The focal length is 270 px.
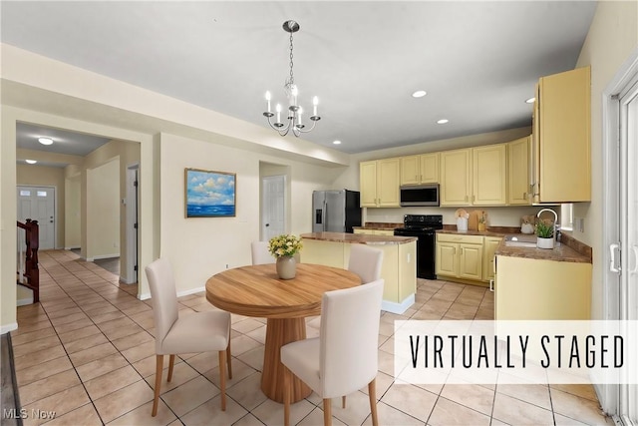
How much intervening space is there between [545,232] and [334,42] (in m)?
2.57

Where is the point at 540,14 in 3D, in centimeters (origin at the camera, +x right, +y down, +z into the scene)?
(151, -135, 182)

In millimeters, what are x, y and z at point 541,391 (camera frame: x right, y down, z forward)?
(1528, 1224, 1839)

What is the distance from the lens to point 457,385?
191 cm

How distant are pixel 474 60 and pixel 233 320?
354 centimetres

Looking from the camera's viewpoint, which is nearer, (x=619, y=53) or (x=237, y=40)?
(x=619, y=53)

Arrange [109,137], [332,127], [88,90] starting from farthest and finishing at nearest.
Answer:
[332,127], [109,137], [88,90]

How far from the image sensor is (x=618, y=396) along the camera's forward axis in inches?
61.4

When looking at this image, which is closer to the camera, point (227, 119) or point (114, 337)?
point (114, 337)

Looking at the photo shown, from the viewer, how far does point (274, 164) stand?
5.46 meters

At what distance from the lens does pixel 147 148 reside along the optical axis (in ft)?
12.2

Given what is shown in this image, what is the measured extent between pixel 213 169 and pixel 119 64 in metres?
1.89

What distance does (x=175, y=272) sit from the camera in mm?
3775

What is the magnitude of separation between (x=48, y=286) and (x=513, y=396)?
6.13 meters

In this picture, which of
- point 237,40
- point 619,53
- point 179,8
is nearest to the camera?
point 619,53

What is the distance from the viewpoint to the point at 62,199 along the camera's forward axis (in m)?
7.85

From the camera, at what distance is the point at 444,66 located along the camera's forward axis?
2490 mm

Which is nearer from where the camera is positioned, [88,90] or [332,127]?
[88,90]

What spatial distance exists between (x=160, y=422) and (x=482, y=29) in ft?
11.0

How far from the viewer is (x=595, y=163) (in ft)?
6.02

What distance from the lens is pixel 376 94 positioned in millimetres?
3115

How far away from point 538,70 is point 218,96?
10.8ft

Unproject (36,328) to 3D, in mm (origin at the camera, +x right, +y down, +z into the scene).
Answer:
(-2950, 1207, 2799)
